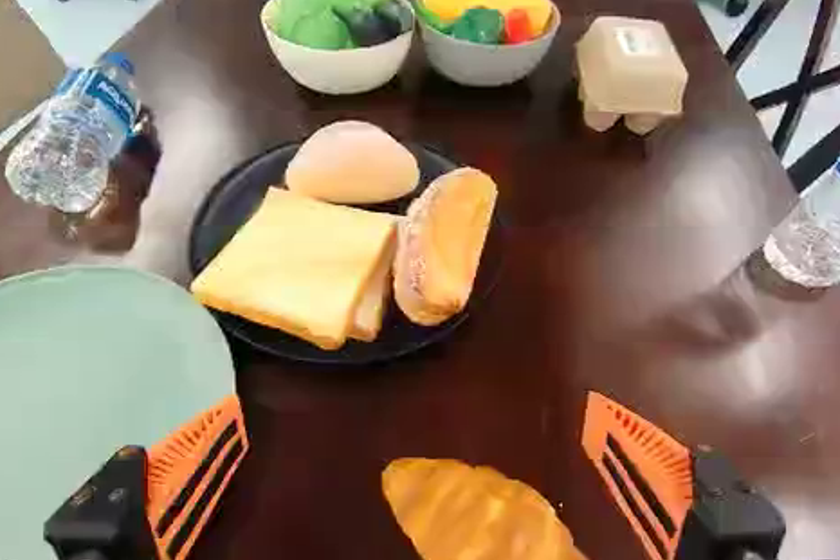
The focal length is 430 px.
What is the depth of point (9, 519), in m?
0.237
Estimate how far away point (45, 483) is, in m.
0.249
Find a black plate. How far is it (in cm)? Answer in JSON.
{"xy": [292, 344], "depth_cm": 29.6}
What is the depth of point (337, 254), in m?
0.310
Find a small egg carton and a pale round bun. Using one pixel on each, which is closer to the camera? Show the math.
Small egg carton: pixel (631, 71), depth ≈ 42.5 cm
Pale round bun: pixel (352, 164), depth ≈ 35.4 cm
Comparison: 35.4 < 42.5
Closer to the camera: pale round bun
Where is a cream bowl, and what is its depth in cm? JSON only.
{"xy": [337, 69], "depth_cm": 44.2}
